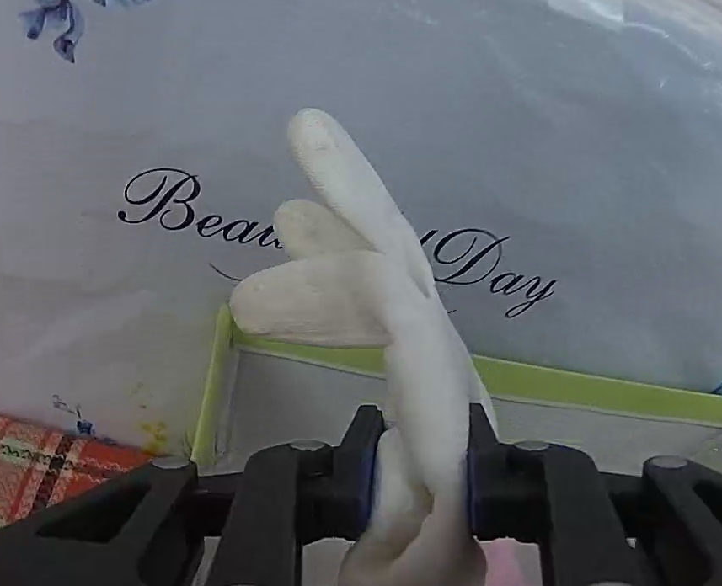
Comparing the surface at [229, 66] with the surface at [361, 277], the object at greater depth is the surface at [229, 66].
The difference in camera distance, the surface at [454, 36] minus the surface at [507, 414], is -0.08 m.
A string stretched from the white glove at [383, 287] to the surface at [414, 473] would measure 0.04 m.
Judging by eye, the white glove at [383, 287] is 0.13 m from the camera.
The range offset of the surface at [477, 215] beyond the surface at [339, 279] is 0.09 m.
